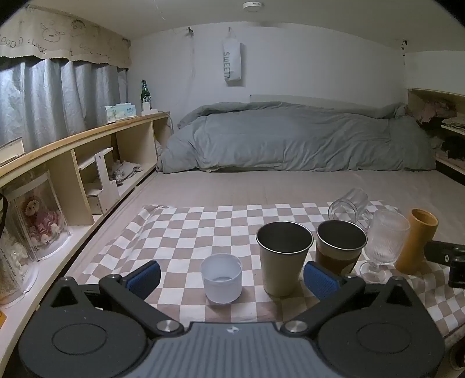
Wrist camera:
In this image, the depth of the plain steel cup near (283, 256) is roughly 29 centimetres.
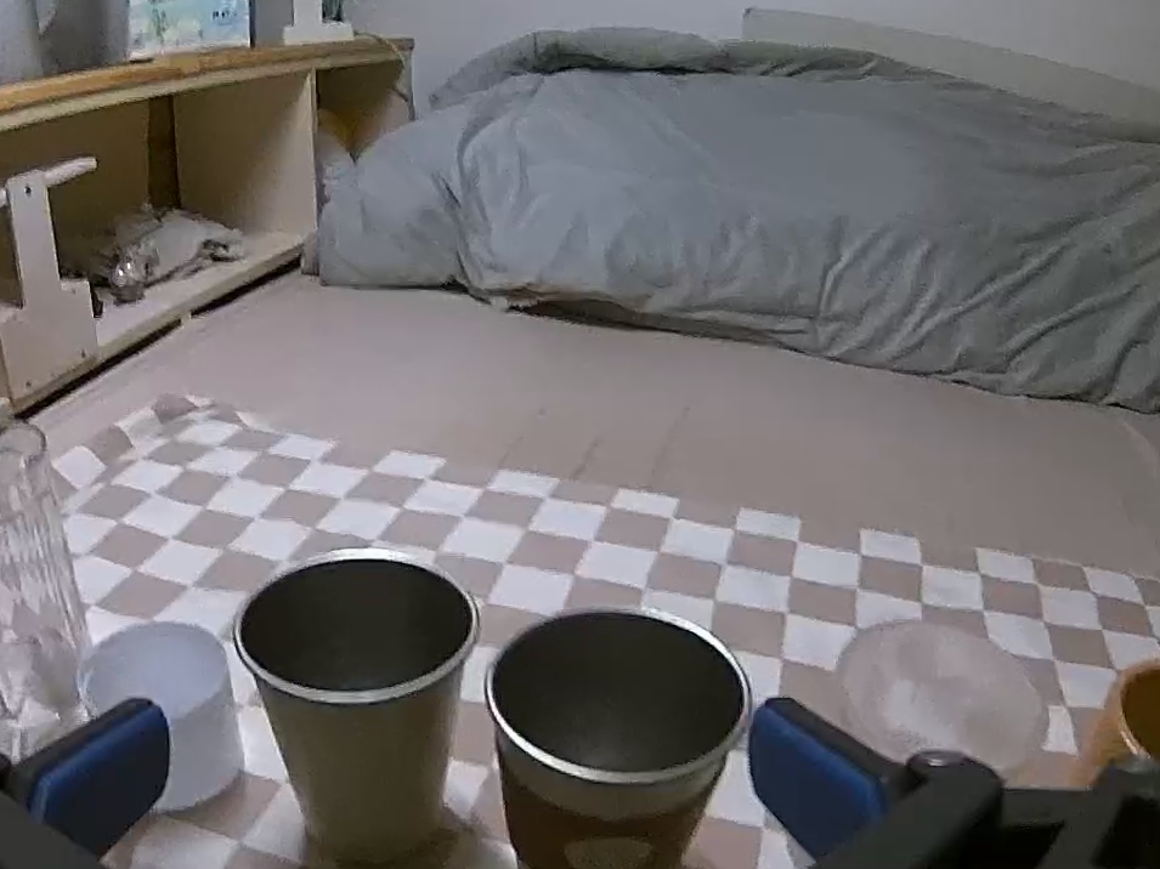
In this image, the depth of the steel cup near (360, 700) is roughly 28 centimetres.
